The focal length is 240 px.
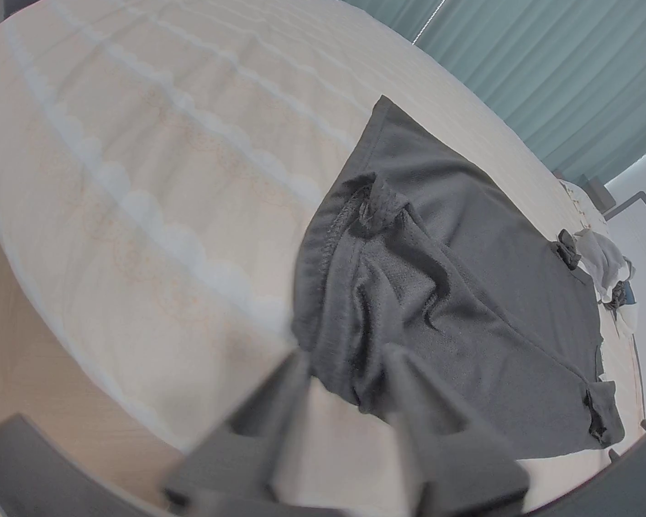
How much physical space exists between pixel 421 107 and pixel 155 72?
38.0 centimetres

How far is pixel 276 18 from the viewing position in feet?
0.926

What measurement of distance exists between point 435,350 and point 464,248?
0.104m

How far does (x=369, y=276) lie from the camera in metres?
0.128

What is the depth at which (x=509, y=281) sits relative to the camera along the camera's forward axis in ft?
0.682

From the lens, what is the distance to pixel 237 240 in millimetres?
118

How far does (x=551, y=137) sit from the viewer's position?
1.011 metres

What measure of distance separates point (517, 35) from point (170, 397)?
1.825 metres

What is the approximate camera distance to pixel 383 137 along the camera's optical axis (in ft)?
0.690

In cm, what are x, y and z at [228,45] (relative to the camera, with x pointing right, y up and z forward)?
(-10.7, 21.9, 18.4)

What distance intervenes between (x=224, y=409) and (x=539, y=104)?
1.882 m

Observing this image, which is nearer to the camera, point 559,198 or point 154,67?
point 154,67

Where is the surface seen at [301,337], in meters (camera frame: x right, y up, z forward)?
(-0.010, -0.037, 0.109)

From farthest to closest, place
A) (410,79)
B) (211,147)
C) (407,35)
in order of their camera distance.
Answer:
(407,35) → (410,79) → (211,147)

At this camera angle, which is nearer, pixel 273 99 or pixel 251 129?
pixel 251 129

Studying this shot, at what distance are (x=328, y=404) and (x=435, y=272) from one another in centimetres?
9.7

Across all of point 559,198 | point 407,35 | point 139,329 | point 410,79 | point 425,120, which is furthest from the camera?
point 407,35

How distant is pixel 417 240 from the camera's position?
139mm

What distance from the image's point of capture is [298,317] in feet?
0.369

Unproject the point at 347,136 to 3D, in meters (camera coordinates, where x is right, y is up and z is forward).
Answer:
(0.020, 0.108, 0.194)

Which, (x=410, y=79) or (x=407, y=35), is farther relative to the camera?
(x=407, y=35)

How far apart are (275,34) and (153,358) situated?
1.258 feet

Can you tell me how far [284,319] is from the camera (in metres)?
0.112
